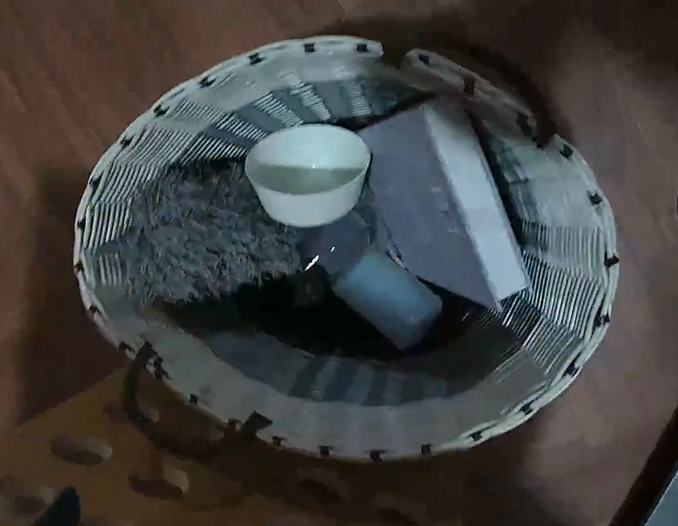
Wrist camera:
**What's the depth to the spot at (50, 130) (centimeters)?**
Approximately 86.0 centimeters.

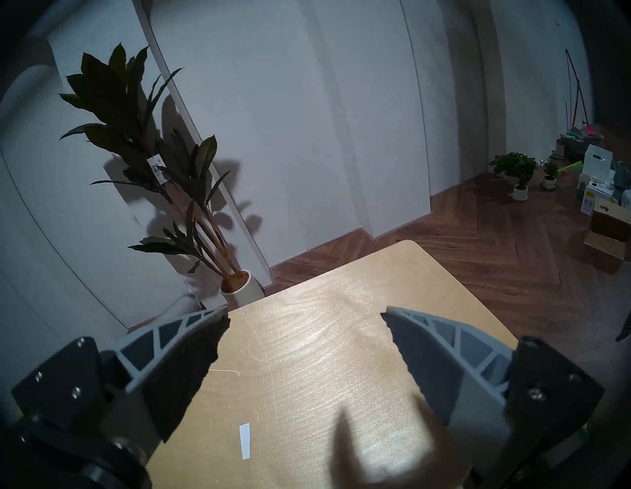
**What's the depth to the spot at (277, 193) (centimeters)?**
Approximately 159.7 centimeters.

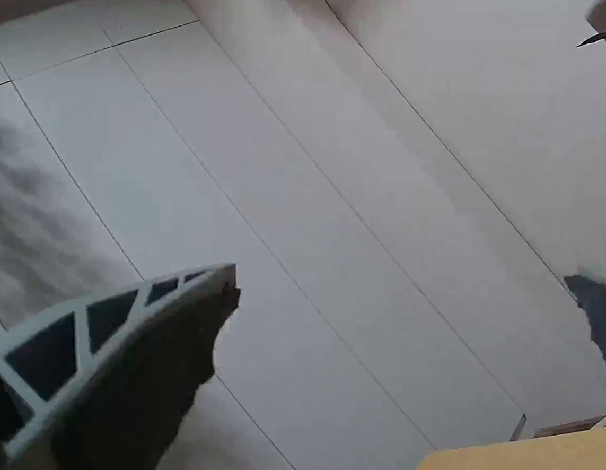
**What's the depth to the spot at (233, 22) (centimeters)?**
Approximately 213.4 centimeters.

